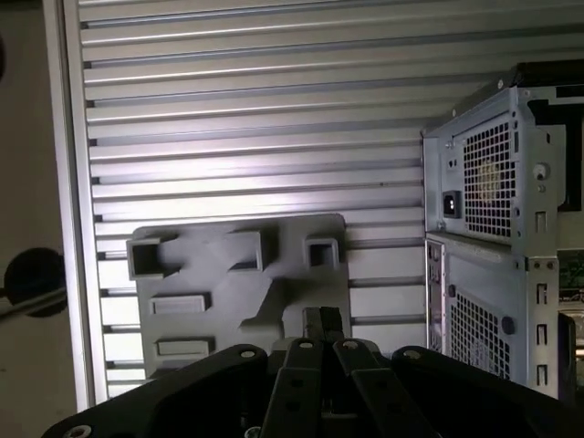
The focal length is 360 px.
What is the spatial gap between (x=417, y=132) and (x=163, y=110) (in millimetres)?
255

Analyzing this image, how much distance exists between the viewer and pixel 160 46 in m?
0.362

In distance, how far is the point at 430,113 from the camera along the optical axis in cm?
34.9

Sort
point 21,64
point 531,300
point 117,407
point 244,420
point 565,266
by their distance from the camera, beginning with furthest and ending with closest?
point 21,64
point 565,266
point 531,300
point 244,420
point 117,407

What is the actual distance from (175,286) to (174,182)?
10.7 cm

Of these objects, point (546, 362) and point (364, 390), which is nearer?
point (364, 390)

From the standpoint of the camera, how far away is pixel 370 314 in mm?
366

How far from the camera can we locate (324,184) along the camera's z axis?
361 millimetres

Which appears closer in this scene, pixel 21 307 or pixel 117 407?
pixel 117 407

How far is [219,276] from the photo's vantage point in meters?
0.365

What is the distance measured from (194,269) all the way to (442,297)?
235 millimetres

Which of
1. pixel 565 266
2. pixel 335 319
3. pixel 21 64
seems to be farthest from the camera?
pixel 21 64

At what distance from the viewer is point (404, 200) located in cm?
35.7

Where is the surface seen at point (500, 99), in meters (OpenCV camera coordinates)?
(0.123, -0.073, 0.212)

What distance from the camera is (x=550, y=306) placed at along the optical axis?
0.621ft

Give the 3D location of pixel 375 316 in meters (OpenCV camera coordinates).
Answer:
(0.084, 0.095, 0.367)

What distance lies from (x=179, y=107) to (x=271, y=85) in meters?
0.096

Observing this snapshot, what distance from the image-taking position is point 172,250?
367 millimetres

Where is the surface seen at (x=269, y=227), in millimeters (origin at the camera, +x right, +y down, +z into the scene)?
(-23, 5, 362)

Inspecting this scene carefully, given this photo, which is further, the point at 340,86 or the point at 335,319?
the point at 340,86

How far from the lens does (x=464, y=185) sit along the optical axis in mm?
287

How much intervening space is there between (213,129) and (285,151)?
7.7 cm

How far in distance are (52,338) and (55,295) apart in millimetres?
159
